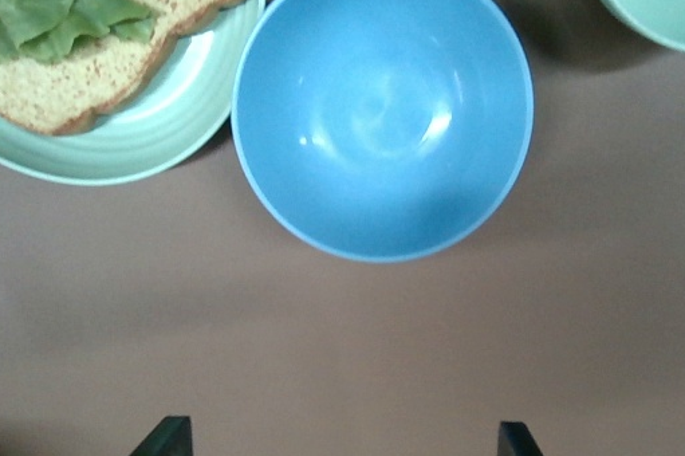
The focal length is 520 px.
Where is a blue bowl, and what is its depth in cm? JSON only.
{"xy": [381, 106], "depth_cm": 28.2}
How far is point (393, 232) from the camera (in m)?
0.27
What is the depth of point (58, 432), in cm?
36.7
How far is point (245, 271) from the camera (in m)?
0.32
